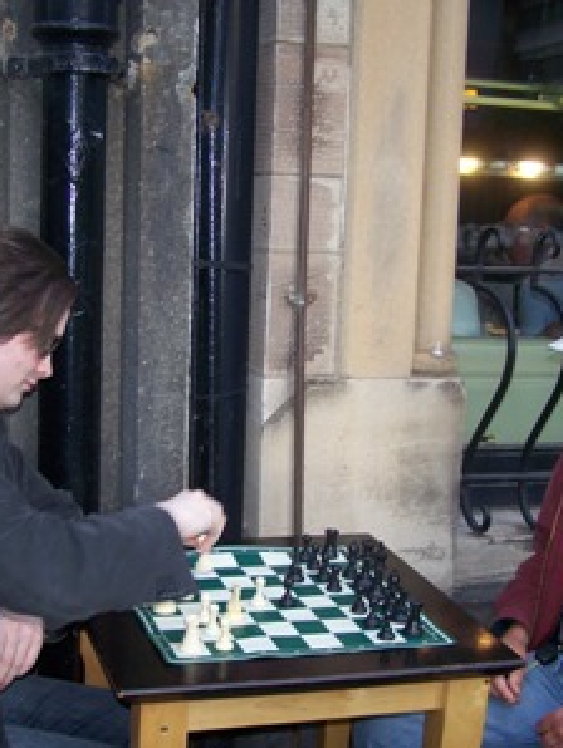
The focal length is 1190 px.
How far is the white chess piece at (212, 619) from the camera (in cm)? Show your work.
Edges: (214, 602), (209, 639)
Physical span ≈ 7.3 cm
Span in pixels = √((214 − 209)² + (639 − 602)²) = 37 px
Depth = focal length × physical span / span in pixels = 1190 × 7.3 / 37 = 234.8 cm
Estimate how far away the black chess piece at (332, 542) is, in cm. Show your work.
Edges: (332, 528), (330, 560)
Physical span ≈ 7.7 cm
Span in pixels = √((332 − 330)² + (560 − 528)²) = 32 px
Depth = focal length × physical span / span in pixels = 1190 × 7.7 / 32 = 286.3 cm
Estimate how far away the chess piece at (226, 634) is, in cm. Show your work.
Edges: (224, 616), (222, 652)
Physical span ≈ 7.0 cm
Span in pixels = √((224 − 222)² + (652 − 616)²) = 36 px
Depth = focal length × physical span / span in pixels = 1190 × 7.0 / 36 = 231.4 cm
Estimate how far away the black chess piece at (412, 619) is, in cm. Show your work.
Edges: (419, 604), (407, 637)
Physical span ≈ 7.2 cm
Span in pixels = √((419 − 407)² + (637 − 604)²) = 35 px
Depth = focal length × physical span / span in pixels = 1190 × 7.2 / 35 = 244.8 cm
